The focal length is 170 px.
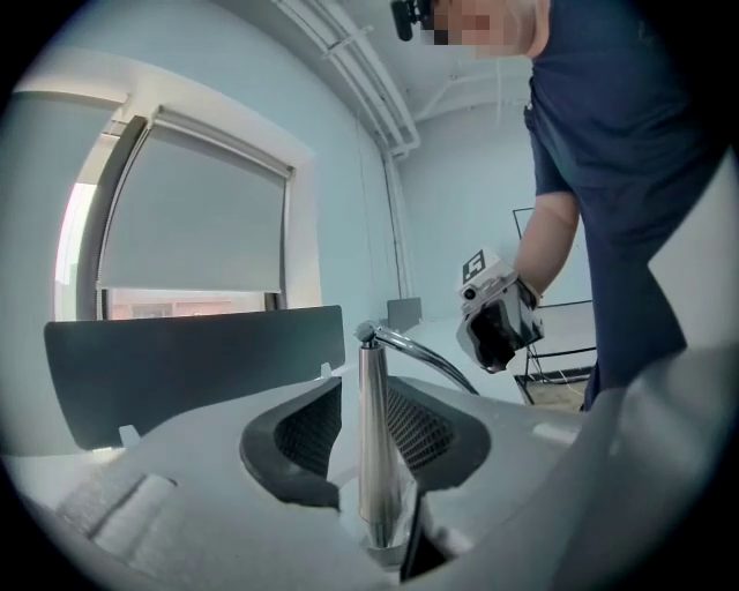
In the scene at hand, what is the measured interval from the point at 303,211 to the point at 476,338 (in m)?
0.822

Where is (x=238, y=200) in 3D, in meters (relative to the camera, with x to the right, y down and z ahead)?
(-0.545, -0.397, 0.577)

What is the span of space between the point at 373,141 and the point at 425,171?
67.4 centimetres

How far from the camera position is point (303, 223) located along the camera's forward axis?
2.404 ft

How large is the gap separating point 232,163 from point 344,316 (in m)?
0.871

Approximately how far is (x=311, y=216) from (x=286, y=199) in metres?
0.239

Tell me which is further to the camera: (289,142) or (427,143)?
(427,143)

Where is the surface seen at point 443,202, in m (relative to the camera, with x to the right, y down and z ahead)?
(0.804, -0.988, 1.653)

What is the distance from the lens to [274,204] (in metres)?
0.735

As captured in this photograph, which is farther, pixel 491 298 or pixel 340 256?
pixel 340 256

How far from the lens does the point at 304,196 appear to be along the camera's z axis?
73.5 cm

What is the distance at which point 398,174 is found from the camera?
1836mm

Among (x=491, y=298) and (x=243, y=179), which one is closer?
(x=491, y=298)

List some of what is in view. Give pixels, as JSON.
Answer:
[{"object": "lamp post", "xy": [375, 428]}]

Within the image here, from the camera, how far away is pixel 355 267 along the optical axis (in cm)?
94.9

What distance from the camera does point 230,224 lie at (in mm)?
555

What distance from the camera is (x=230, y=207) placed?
54.8cm

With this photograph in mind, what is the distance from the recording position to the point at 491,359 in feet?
0.667
